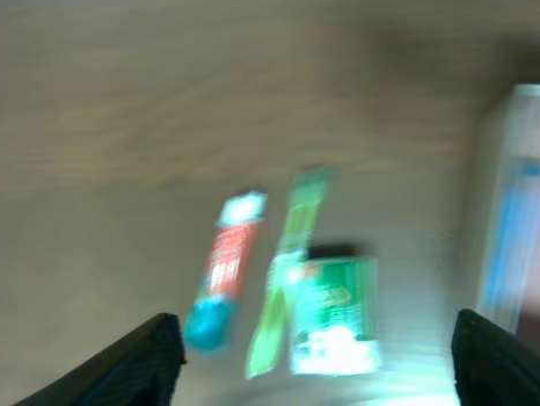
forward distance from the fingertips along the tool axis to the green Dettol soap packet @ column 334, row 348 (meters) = 0.139
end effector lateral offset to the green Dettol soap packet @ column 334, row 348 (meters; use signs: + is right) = +0.022
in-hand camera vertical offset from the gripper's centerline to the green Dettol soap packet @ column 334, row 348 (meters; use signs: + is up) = -0.160
